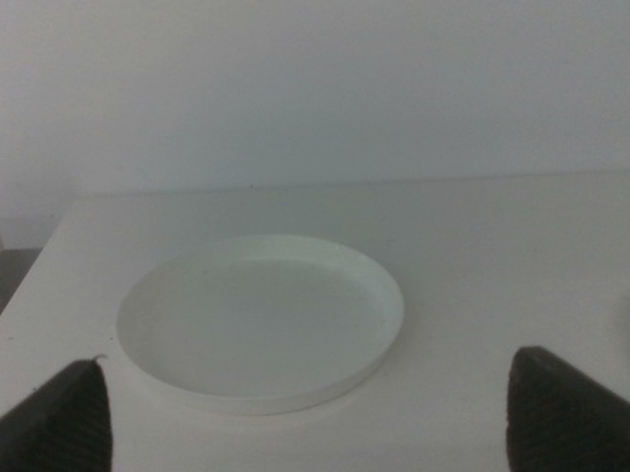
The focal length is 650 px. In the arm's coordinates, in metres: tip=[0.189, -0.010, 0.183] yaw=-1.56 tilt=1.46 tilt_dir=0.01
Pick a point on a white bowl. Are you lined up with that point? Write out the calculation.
White bowl: pixel (260, 321)
Going straight down, the gripper lands: below the image
Offset right in the image ≈ -0.024 m
Offset up in the image ≈ 0.264 m
Image right, in the arm's axes = (cos(yaw), sin(yaw)) = (cos(-1.56), sin(-1.56)) = (0.011, -1.000)
Image up, in the arm's axes = (-sin(yaw), cos(yaw)) = (1.000, 0.011)
Move = offset right × image right + offset up × image up = -0.024 × (0.011, -1.000) + 0.264 × (1.000, 0.011) = (0.264, 0.027) m
New position = tip + move = (0.189, -0.010) + (0.264, 0.027) = (0.453, 0.017) m
Length of the move = √(0.264² + 0.027²) = 0.265 m
Lined up (within 0.02 m)? 0.265 ≥ 0.02, so no
